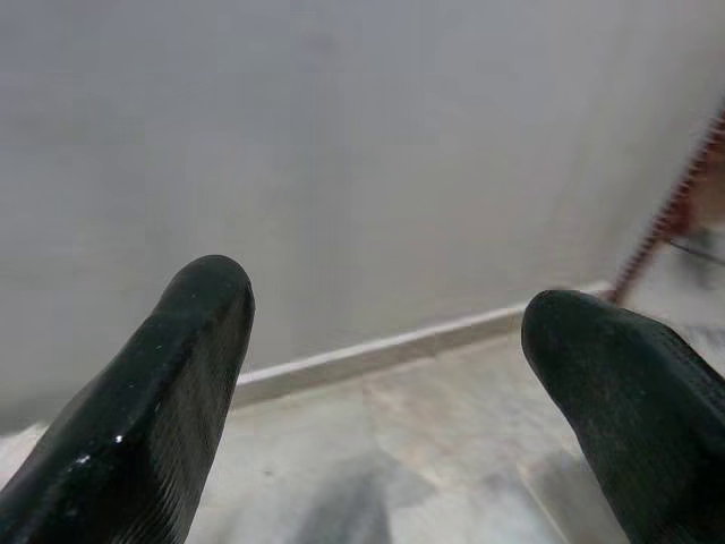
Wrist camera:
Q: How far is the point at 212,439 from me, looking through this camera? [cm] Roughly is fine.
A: 8 centimetres.
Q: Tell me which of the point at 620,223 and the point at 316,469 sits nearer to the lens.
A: The point at 316,469.
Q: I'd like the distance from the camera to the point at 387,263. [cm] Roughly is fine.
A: 80 centimetres.
